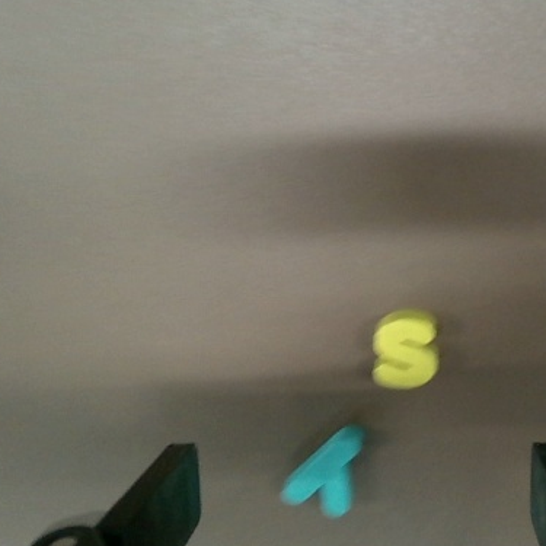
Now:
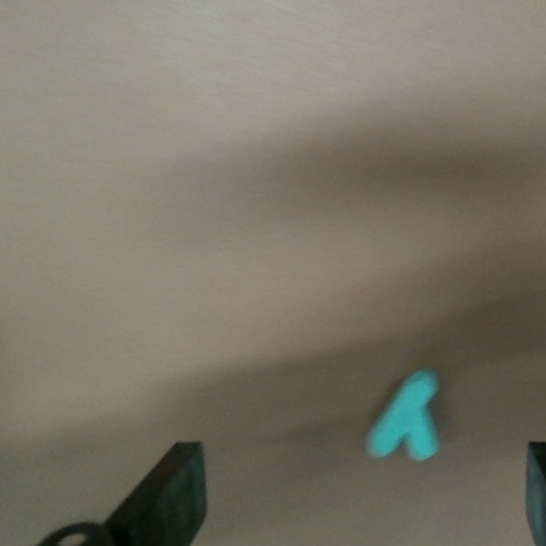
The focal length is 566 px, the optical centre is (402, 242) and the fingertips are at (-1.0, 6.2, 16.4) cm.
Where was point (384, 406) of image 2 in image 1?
[308, 455]
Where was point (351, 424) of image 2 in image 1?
[270, 465]
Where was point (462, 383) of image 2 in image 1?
[389, 448]
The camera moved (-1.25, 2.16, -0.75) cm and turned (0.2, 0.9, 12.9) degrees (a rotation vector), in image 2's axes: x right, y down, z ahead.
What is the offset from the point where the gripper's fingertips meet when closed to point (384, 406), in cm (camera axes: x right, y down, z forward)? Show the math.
In image 1: (308, 455)
Lens distortion: small
With the camera's turn undone = (308, 455) rotated by (-0.2, -0.9, -12.9) degrees = (349, 474)
Disparity in y = 474 − 406 = 68 px
Pixels from centre = 474 − 242 = 232 px
Depth = (focal length × move down − pixels from centre × move ahead) ÷ disparity = (566 × 2.16 − 232 × (-0.75)) ÷ 68 = (1222.56 − (-174)) ÷ 68 = 1396.56 ÷ 68 = 20.5 cm
Right of the camera = (x − centre x) × depth ÷ focal length = (384 − 402) × 20.5 ÷ 566 = -0.7 cm
Down from the camera = (y − centre y) × depth ÷ focal length = (406 − 242) × 20.5 ÷ 566 = 5.9 cm
From the fingertips = (right, down, depth) − fingertips = (-0.7, 5.9, 20.5) − (-1.0, 6.2, 16.4) = (0.3, -0.3, 4.1) cm
Would closing now pinch that exact spot? no
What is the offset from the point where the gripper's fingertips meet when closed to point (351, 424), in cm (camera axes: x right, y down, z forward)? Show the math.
In image 1: (270, 465)
Lens distortion: small
With the camera's turn undone = (270, 465) rotated by (-0.2, -0.9, -12.9) degrees = (314, 493)
Disparity in y = 493 − 424 = 69 px
Pixels from centre = 493 − 242 = 251 px
Depth = (focal length × move down − pixels from centre × move ahead) ÷ disparity = (566 × 2.16 − 251 × (-0.75)) ÷ 69 = (1222.56 − (-188.25)) ÷ 69 = 1410.81 ÷ 69 = 20.4 cm
Right of the camera = (x − centre x) × depth ÷ focal length = (351 − 402) × 20.4 ÷ 566 = -1.8 cm
Down from the camera = (y − centre y) × depth ÷ focal length = (424 − 242) × 20.4 ÷ 566 = 6.6 cm
From the fingertips = (right, down, depth) − fingertips = (-1.8, 6.6, 20.4) − (-1.0, 6.2, 16.4) = (-0.8, 0.4, 4.0) cm
Would closing now pinch that exact spot? no
